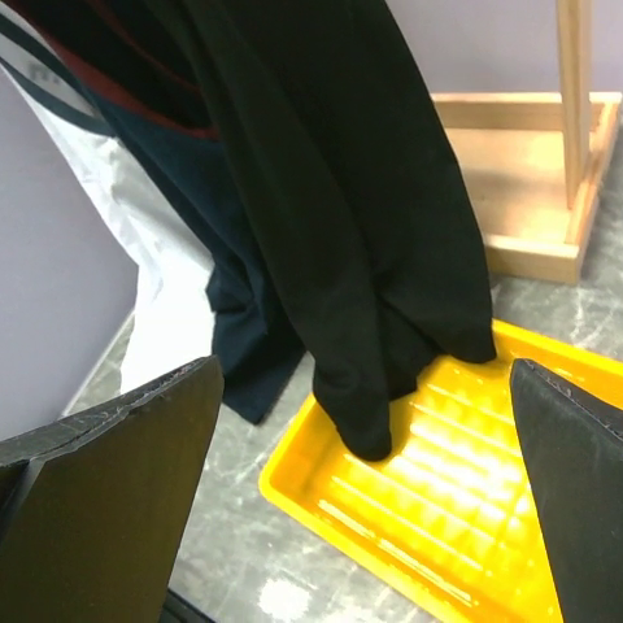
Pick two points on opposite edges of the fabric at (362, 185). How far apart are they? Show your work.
Physical size: about 20.7 cm
Endpoints: (255, 232), (450, 148)
Size in pixels = sqrt((450 - 255)^2 + (232 - 148)^2) = 212 px
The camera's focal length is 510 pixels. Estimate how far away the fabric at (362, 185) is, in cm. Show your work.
Depth = focal length * physical size / size in pixels = 510 * 20.7 / 212 = 49.8 cm
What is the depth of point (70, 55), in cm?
41.9
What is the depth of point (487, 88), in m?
0.698
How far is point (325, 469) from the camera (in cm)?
52.9
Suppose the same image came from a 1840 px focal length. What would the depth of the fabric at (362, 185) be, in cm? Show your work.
Depth = focal length * physical size / size in pixels = 1840 * 20.7 / 212 = 179.7 cm
